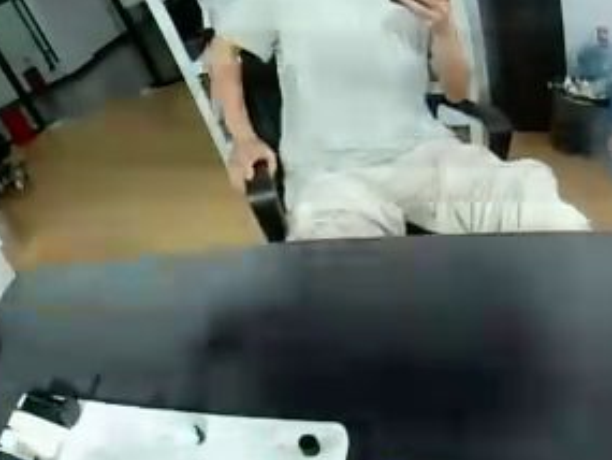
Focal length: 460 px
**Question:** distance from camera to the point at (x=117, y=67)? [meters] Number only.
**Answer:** 3.77

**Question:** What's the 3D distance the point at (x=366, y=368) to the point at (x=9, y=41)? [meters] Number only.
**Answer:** 4.80

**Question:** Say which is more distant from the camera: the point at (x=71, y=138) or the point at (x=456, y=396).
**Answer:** point at (x=71, y=138)

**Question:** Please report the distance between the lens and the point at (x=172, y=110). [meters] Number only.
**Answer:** 3.21

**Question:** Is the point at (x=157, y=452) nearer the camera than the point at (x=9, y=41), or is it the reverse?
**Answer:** point at (x=157, y=452)

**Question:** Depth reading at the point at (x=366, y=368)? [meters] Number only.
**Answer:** 0.30

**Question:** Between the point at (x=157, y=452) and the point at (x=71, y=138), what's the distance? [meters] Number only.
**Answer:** 3.91

